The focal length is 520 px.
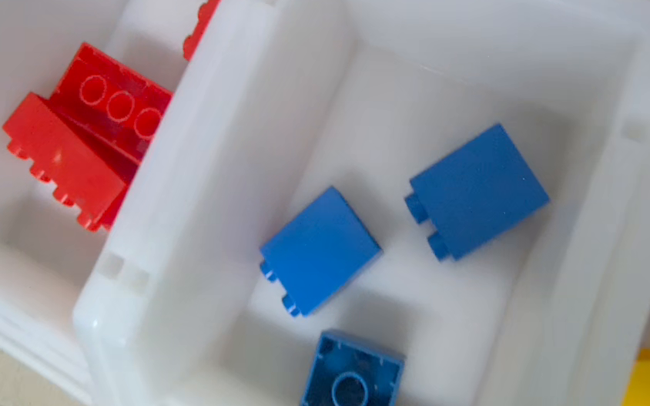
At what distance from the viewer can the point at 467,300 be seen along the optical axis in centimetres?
20.5

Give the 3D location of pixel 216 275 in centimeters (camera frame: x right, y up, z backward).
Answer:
(-3.7, -2.3, -18.8)

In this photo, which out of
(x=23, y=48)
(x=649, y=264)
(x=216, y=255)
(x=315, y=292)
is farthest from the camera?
(x=23, y=48)

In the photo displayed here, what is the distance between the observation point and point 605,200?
0.129 m

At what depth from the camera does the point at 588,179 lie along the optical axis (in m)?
0.135

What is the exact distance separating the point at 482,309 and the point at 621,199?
86 mm

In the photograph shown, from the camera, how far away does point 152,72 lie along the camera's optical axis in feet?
0.837

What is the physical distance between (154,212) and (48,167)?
0.301ft

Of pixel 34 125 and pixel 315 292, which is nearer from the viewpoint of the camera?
pixel 315 292

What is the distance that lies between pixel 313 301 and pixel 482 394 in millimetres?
69

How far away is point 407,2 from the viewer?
17.6 cm

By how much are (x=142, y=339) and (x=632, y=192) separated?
141 millimetres

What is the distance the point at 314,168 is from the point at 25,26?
13.2 cm

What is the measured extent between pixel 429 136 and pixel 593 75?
72 millimetres

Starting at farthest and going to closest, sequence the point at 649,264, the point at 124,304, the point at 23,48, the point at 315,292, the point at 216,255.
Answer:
1. the point at 23,48
2. the point at 315,292
3. the point at 216,255
4. the point at 124,304
5. the point at 649,264

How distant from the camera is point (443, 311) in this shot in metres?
0.207

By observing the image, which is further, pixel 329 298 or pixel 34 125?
pixel 34 125

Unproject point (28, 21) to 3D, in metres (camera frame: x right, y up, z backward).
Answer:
(-0.122, 0.071, -0.222)

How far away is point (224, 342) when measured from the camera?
0.221 m

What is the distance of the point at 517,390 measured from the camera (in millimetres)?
128

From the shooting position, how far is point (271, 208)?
0.212 metres

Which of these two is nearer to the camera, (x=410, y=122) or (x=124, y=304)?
(x=124, y=304)

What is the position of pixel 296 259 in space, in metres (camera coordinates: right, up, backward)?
(-0.010, -0.020, -0.208)
